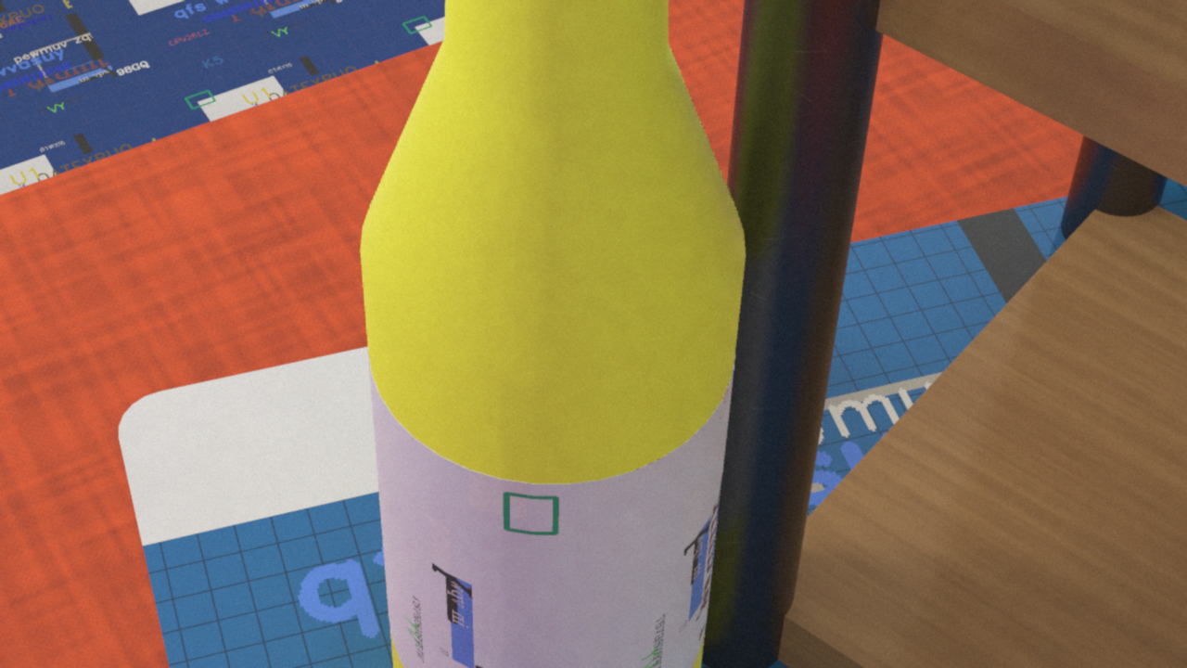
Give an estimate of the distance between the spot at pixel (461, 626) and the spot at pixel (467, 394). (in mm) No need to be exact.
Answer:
Estimated: 62mm.
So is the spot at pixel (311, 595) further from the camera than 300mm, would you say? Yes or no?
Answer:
yes
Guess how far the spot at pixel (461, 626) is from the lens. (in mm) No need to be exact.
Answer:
371mm from the camera.
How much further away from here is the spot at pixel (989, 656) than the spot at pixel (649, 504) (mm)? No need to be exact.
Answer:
88mm farther.
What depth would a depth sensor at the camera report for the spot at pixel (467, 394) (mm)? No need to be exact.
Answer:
It's 324mm away.
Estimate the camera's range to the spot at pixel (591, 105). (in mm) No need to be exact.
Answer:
The depth is 298mm.
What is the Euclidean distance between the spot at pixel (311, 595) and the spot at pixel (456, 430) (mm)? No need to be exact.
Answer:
Straight line: 140mm.
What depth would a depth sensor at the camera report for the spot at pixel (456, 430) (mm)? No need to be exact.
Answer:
It's 332mm away.
